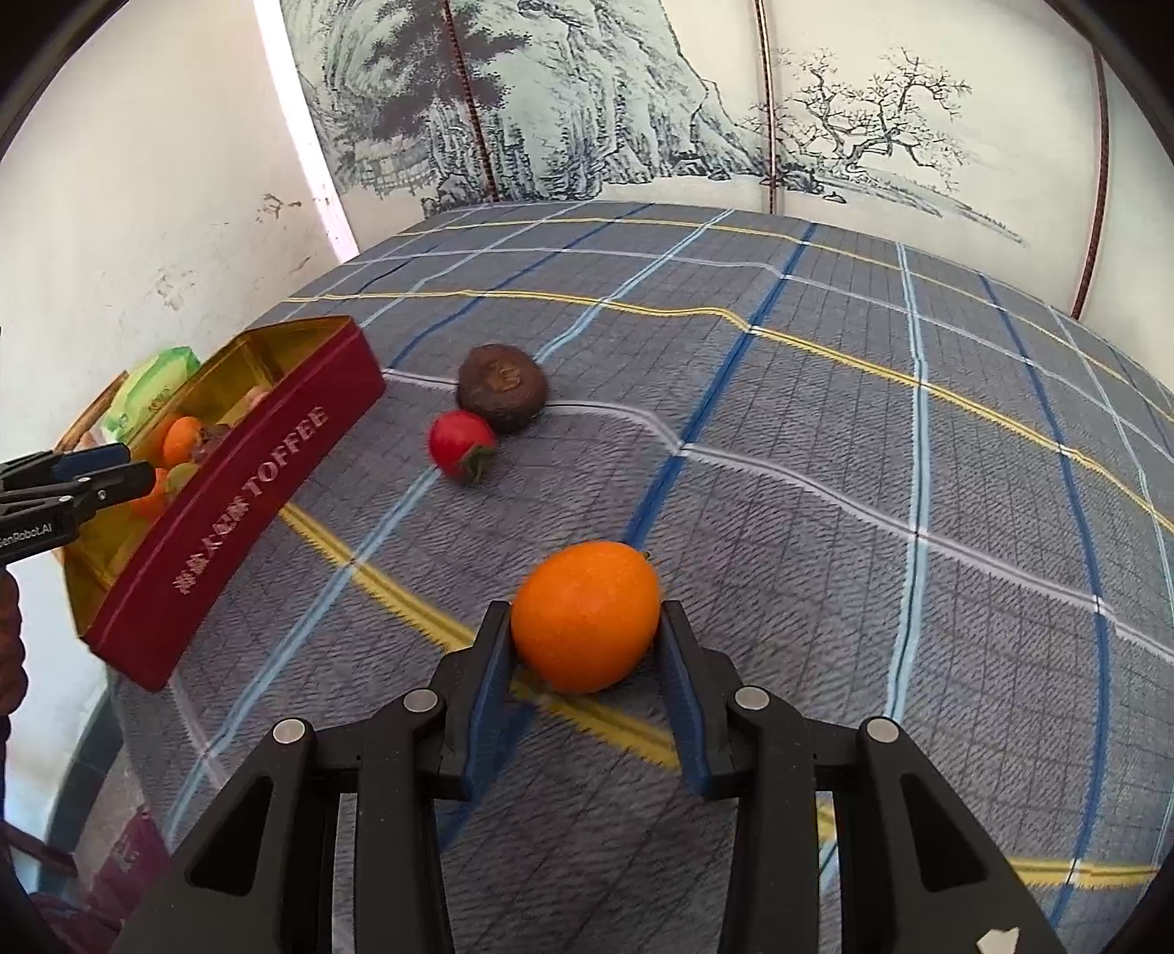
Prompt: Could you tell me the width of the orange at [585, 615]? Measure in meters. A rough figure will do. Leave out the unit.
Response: 0.04

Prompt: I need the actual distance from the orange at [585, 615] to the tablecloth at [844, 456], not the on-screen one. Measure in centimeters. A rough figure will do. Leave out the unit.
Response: 14

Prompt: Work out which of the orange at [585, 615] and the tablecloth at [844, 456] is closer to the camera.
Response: orange

